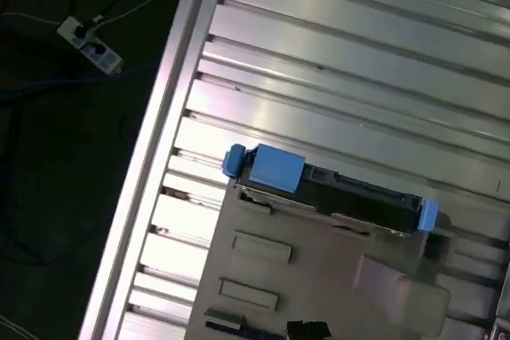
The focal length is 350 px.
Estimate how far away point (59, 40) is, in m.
1.17
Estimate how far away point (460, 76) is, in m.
0.35
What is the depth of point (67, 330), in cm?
116.2
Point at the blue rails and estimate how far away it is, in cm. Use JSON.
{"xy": [277, 170], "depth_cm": 18.8}
